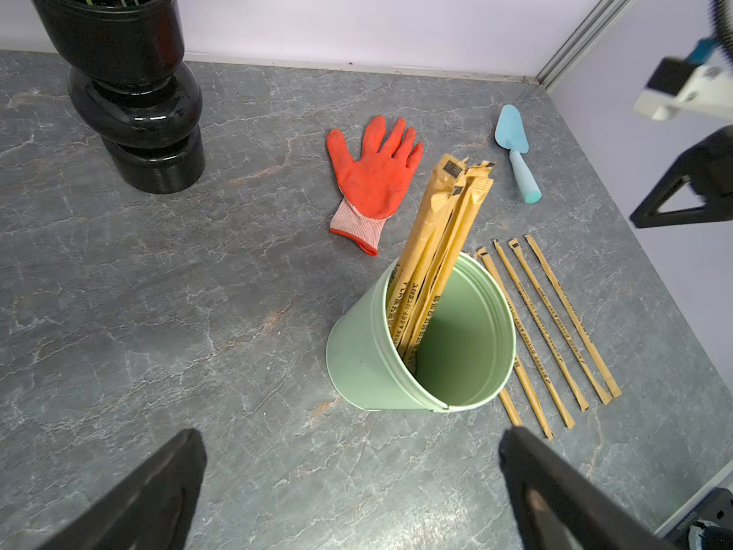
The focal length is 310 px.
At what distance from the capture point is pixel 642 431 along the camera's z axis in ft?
1.468

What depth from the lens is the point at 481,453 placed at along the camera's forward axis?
1.162ft

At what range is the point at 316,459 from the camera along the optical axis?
0.963ft

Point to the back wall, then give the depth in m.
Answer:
(378, 29), 0.505 m

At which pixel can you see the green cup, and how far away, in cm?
(359, 362), 23.8 cm

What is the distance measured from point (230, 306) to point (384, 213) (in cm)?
22.1

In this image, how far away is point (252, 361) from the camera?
0.994 feet

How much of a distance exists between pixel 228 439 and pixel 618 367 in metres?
0.529

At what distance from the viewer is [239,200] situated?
1.181 ft

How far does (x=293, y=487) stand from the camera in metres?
0.279

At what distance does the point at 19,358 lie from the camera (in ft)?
0.787

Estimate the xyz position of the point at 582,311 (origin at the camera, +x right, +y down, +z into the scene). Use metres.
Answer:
(0.326, 0.052, 0.494)

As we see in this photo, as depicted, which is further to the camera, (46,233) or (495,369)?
(46,233)

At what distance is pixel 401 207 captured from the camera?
1.460ft

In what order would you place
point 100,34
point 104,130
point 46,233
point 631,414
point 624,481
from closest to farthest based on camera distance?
point 100,34, point 104,130, point 46,233, point 624,481, point 631,414

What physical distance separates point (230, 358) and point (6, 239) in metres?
0.230

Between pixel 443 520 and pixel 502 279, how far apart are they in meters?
0.292

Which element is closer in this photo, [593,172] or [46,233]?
[46,233]

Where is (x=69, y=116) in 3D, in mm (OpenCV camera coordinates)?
(-336, -167, 324)
